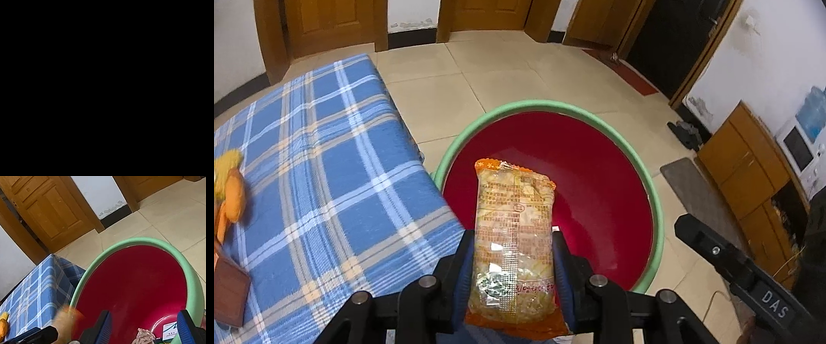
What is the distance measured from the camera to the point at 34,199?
1.83m

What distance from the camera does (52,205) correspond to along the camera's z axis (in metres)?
1.88

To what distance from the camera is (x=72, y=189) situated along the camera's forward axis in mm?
1571

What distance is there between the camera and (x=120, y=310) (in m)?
0.37

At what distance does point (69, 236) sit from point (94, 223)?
485 mm

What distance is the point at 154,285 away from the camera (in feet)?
1.14

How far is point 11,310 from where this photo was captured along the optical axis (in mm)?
408

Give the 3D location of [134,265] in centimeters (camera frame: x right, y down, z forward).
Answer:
(6.1, 1.1, 31.7)

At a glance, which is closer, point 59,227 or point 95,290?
point 95,290

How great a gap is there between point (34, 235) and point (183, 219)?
1908 millimetres

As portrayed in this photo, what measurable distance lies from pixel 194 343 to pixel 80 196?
5.696ft

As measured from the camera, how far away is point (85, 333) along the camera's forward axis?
0.09 m

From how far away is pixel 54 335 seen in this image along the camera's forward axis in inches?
6.76

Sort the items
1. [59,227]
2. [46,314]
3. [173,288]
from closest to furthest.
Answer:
[46,314] < [173,288] < [59,227]

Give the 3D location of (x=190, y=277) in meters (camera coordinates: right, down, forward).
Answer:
(0.100, 0.019, 0.168)

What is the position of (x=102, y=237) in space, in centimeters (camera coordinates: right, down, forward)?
(-0.4, -23.6, 172.8)

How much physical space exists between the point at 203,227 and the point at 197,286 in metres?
1.05

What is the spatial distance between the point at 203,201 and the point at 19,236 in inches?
79.79

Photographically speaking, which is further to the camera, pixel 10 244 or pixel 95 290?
pixel 10 244

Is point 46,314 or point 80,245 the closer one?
point 46,314

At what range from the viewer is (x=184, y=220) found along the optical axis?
1161 mm

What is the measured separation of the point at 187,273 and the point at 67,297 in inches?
13.43

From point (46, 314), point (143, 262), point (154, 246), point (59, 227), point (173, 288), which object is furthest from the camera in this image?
point (59, 227)
